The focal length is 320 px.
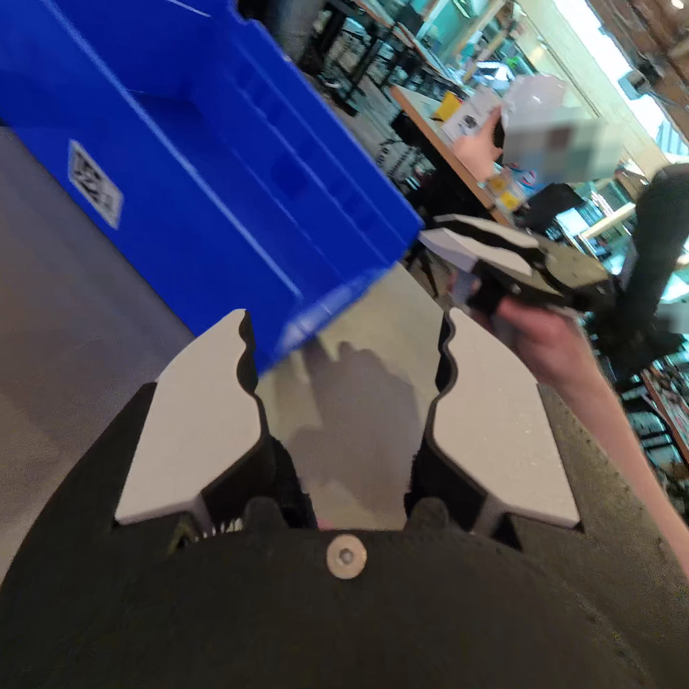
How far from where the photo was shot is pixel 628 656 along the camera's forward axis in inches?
1.66

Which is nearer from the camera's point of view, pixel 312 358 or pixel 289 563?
pixel 289 563

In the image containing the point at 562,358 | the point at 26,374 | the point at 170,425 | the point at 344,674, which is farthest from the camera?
the point at 562,358

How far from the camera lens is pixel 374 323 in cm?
35.6

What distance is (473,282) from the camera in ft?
0.874

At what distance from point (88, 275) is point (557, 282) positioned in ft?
1.042

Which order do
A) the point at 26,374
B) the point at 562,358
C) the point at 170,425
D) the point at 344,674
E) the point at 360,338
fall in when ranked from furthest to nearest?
the point at 360,338
the point at 562,358
the point at 26,374
the point at 170,425
the point at 344,674

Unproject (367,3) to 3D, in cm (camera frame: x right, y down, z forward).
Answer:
(19.1, -279.9, 255.2)

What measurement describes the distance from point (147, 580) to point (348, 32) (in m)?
5.687

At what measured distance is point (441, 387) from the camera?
10.6cm

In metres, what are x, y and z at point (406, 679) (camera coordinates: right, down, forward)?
(0.007, 0.040, 0.039)

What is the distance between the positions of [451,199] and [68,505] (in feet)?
5.446

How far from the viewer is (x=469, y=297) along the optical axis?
0.277 m

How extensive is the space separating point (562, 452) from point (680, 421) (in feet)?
8.230

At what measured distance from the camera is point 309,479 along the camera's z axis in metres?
0.221

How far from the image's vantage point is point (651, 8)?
15.413ft

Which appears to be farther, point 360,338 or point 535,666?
point 360,338

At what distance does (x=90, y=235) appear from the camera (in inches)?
8.12

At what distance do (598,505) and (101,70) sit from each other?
0.750 feet

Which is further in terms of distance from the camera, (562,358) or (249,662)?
(562,358)

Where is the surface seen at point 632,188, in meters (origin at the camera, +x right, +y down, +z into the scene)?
(4.249, -2.311, 4.642)

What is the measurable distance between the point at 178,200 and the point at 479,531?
0.578ft

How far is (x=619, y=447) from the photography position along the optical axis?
0.271 meters
